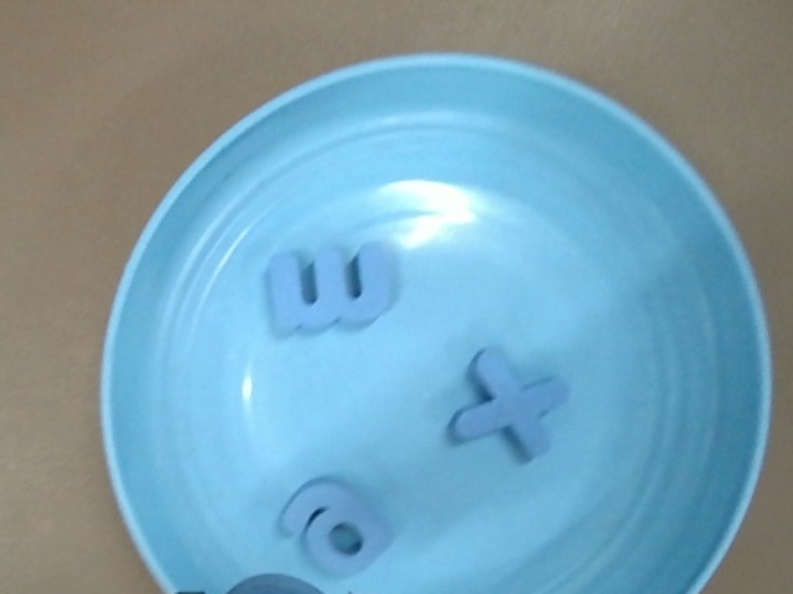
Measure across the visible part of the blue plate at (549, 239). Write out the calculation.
Actual size ≈ 19.5 cm
Edge pixels: (137, 245), (752, 484)
Apparent size = sqrt((752 - 137)^2 + (484 - 245)^2) = 660 px
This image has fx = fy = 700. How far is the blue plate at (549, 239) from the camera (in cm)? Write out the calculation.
Depth = focal length * actual size / apparent size = 700 * 19.5 / 660 = 20.7 cm
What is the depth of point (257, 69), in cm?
22.2
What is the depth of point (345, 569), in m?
0.224
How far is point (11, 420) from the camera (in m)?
0.229
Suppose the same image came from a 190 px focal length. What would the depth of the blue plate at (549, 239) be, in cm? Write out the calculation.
Depth = focal length * actual size / apparent size = 190 * 19.5 / 660 = 5.6 cm
